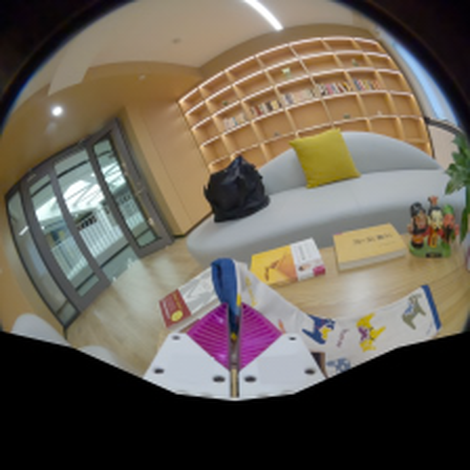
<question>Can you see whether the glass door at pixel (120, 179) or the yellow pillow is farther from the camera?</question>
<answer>the glass door</answer>
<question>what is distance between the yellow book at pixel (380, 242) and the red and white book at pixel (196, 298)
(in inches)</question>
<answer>20.4 in</answer>
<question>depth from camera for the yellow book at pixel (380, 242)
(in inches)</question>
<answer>14.3 in</answer>
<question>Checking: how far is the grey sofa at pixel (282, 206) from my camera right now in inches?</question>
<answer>41.5 in</answer>
